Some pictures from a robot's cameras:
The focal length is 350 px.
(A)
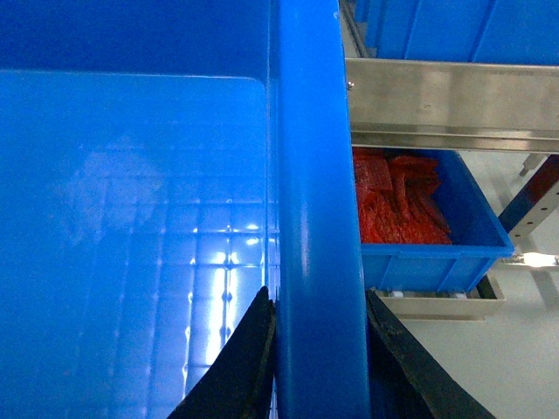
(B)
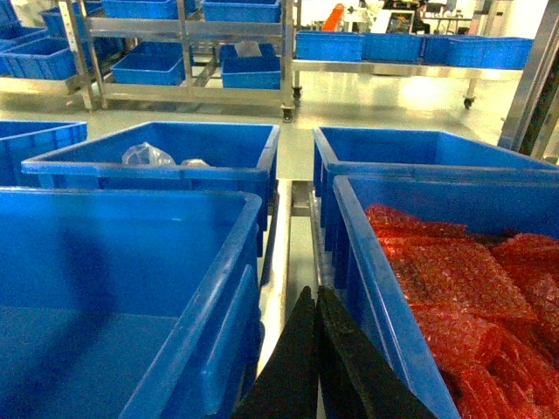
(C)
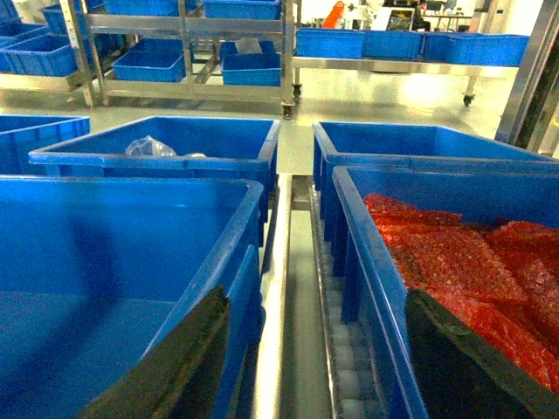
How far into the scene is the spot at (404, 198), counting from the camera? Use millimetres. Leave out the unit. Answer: 508
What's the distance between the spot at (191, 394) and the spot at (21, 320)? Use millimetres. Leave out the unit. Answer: 464
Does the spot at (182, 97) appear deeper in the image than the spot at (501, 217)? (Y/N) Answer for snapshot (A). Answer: N.
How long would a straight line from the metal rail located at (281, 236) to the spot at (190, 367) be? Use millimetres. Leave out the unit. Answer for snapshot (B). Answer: 512
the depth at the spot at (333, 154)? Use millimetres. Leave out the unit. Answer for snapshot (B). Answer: 568
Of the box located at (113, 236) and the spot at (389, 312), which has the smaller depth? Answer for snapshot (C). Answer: spot at (389, 312)
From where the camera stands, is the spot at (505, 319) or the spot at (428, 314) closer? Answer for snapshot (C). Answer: spot at (428, 314)
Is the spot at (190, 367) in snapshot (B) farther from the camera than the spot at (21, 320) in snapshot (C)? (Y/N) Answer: N.
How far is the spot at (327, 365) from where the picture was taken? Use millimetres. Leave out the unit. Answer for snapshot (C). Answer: 385
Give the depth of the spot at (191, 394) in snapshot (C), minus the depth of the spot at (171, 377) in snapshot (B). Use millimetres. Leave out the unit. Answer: -82
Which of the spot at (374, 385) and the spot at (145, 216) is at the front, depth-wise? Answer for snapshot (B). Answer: spot at (374, 385)
